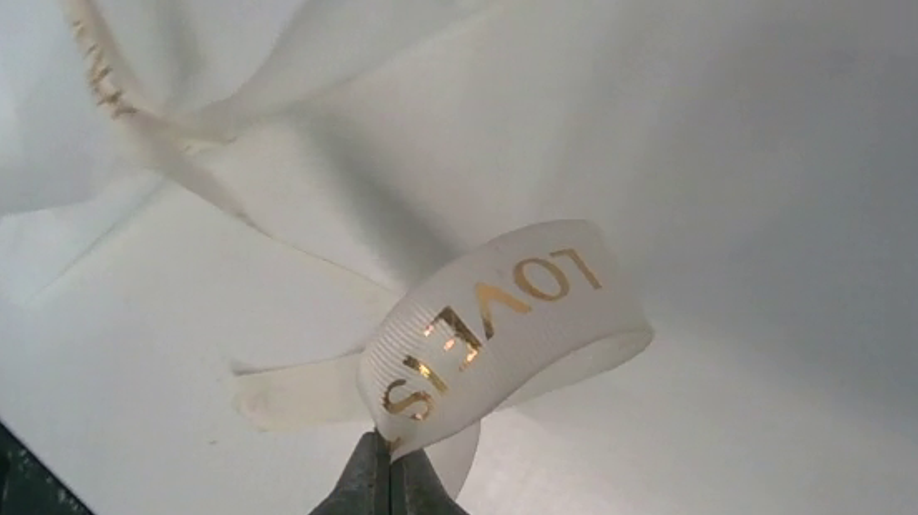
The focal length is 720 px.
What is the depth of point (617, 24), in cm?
20.8
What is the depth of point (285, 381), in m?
0.29
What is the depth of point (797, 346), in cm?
19.0
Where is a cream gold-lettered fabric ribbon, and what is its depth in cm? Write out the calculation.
Position in the image: (523, 319)
Opposite edges: (407, 293), (472, 423)
Apparent size = sqrt((472 - 407)^2 + (423 - 293)^2) = 145 px
Actual size ≈ 2.5 cm
Depth = focal length * actual size / apparent size = 720 * 2.5 / 145 = 12.4 cm
